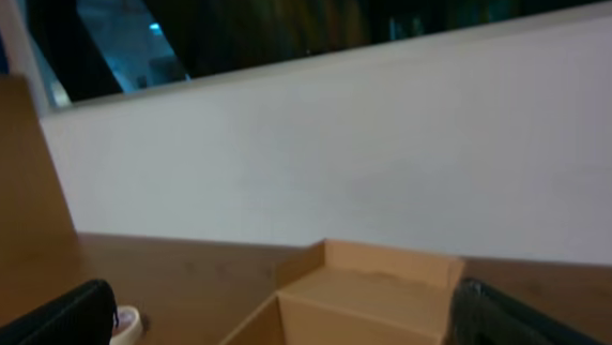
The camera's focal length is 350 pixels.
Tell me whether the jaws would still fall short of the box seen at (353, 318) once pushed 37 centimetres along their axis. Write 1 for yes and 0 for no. 0
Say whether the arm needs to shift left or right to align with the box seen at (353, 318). right
